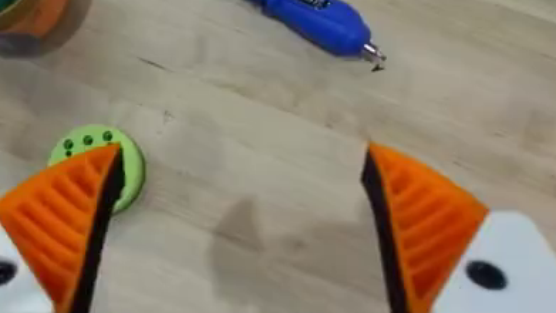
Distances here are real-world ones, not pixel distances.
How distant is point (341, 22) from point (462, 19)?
137 mm

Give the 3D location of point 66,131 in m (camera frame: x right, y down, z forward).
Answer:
(-0.211, -0.025, 0.501)

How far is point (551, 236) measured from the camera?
1.673 ft

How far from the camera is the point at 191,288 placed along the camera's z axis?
48.8 centimetres

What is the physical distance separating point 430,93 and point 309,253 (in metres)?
0.196

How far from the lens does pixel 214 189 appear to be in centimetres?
50.1

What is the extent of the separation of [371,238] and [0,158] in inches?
14.53

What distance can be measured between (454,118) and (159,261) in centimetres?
31.4

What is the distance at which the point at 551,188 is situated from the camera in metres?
0.516

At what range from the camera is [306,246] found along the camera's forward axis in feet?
1.633

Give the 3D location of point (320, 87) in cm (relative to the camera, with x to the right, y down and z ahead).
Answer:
(4.1, -6.9, 51.9)

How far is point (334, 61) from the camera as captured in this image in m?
0.523

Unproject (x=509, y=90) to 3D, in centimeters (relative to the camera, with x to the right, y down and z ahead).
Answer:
(22.4, -6.5, 52.7)

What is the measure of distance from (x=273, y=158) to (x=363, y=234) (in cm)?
10.9

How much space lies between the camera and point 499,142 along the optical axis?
1.704 feet

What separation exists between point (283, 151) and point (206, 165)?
76 millimetres

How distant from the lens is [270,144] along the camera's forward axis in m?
0.509

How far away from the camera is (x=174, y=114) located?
508mm
